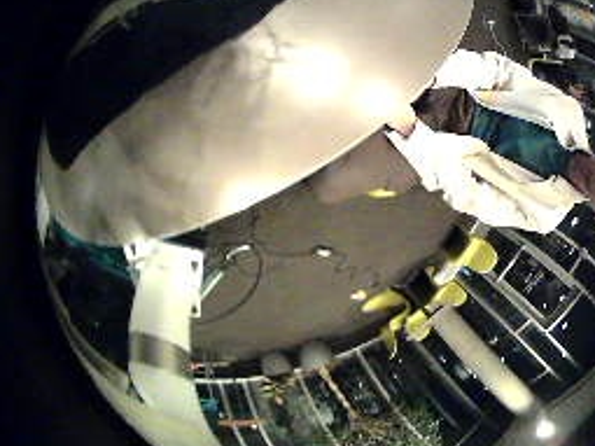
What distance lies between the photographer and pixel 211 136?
126 millimetres

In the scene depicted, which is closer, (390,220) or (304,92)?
(304,92)

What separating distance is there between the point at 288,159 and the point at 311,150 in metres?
0.023

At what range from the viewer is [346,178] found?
0.366m

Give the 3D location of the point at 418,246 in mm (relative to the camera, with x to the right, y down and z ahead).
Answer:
(1420, 331, 1772)

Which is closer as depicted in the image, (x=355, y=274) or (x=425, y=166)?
(x=425, y=166)

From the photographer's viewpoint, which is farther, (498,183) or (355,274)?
(355,274)

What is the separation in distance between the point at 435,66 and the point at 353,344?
386.1cm

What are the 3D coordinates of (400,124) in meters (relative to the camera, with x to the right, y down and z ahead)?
(0.252, -0.250, 0.348)

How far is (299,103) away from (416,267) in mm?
2668

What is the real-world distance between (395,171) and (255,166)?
14.46 inches

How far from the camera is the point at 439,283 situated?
2.436 metres

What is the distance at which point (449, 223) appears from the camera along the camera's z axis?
1.714 m

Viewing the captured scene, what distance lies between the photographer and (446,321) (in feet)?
7.108

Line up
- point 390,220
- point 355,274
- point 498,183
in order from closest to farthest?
point 498,183, point 390,220, point 355,274

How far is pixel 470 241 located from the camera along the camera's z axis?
153.3cm

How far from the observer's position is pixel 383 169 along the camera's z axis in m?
0.369

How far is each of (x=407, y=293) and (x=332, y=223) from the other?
6.390ft

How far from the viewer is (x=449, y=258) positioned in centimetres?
182.4

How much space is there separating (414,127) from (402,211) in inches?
46.30

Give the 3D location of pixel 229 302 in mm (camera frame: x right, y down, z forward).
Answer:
(-612, 689, 1500)

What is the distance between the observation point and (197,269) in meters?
0.266

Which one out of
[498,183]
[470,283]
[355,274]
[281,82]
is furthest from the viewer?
[470,283]
